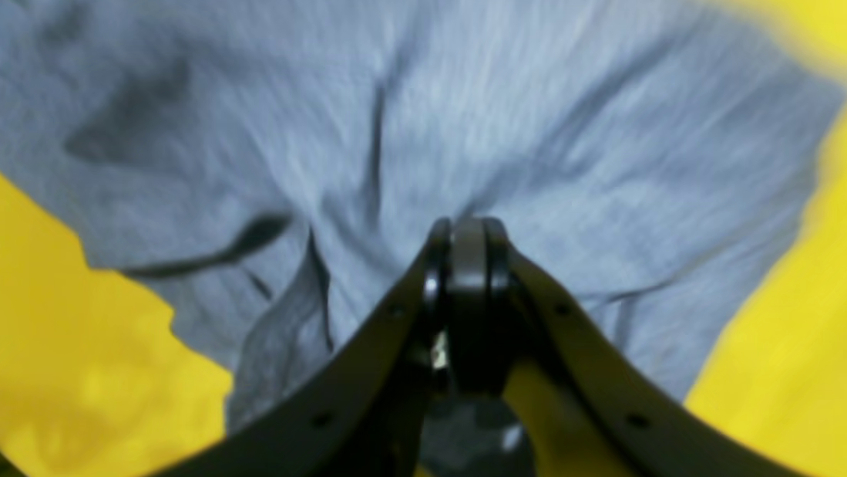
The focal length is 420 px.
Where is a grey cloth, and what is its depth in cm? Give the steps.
Location: (536, 104)
Edges: (45, 209), (801, 209)
Size in the image = 801 - 45 = 756 px
Physical size ≈ 31.9 cm
Distance = focal length * physical size / size in the image = 420 * 31.9 / 756 = 17.7 cm
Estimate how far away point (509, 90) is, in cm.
17.8
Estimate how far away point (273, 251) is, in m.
0.174
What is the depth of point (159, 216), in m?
0.172
